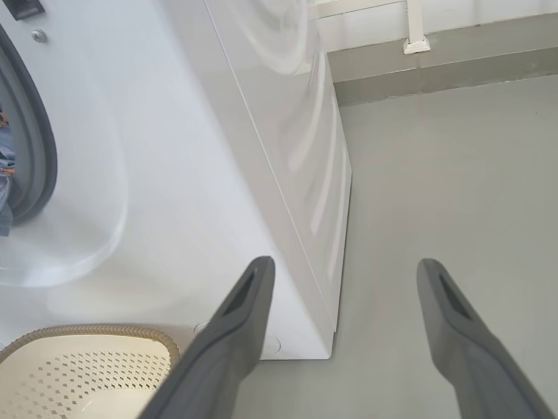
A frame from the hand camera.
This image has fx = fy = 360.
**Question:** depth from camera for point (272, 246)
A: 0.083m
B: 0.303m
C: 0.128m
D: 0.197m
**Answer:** B

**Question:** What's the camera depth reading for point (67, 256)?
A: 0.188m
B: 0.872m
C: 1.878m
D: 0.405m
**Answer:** D

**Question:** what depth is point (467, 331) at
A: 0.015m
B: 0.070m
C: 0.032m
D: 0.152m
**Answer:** B

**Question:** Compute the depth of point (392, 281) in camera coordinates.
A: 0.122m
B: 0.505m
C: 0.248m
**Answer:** B

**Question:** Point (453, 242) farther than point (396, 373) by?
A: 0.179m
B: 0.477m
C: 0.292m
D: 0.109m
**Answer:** D

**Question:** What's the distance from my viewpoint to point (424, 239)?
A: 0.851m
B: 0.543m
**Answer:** B

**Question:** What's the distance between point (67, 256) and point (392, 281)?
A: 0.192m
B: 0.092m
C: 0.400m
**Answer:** C

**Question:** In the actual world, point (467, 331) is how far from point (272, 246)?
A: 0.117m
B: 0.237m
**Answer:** B

